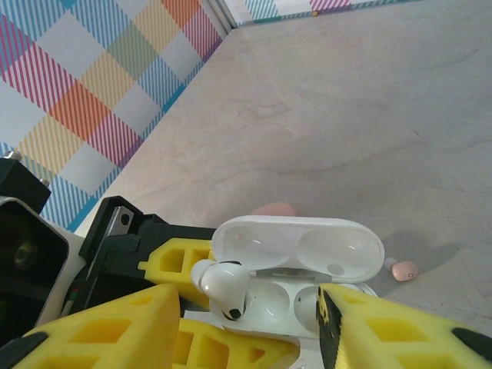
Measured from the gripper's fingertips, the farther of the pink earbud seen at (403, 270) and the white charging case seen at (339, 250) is the pink earbud.
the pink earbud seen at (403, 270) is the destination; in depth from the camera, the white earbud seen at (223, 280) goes farther
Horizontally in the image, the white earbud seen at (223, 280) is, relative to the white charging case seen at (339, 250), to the left.
